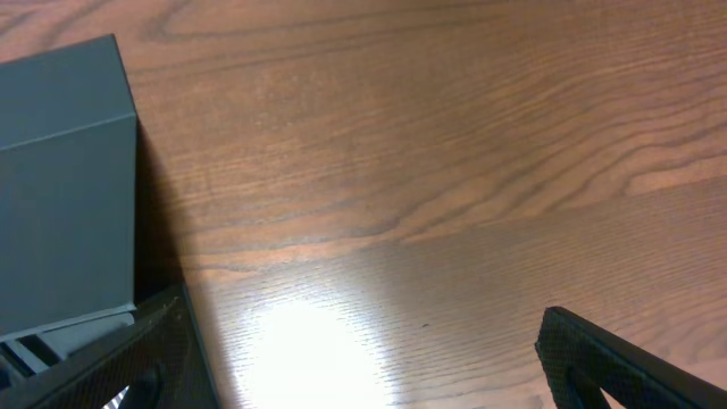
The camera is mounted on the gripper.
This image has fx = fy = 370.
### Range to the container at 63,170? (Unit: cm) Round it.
~33 cm

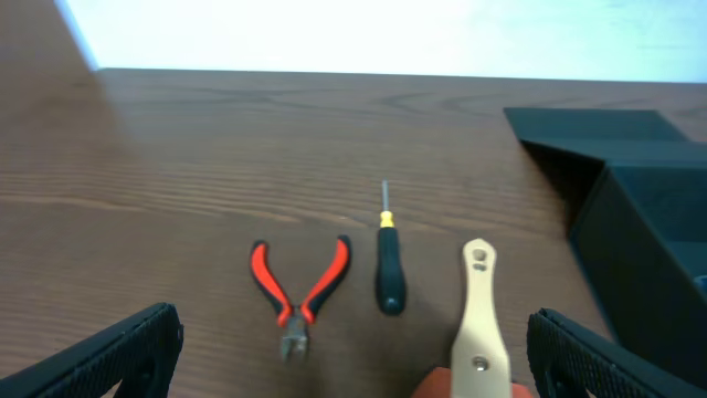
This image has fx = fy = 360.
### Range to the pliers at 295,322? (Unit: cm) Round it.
~25 cm

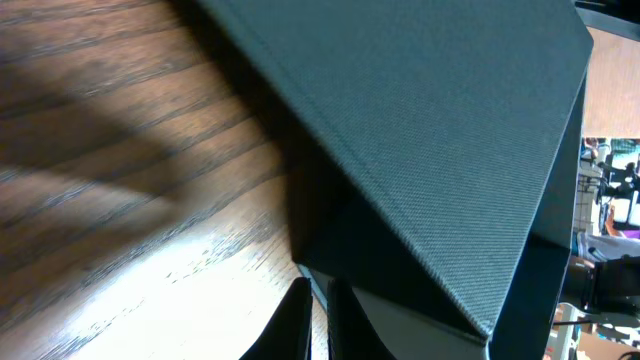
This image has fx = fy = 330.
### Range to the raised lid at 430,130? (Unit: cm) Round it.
~10 cm

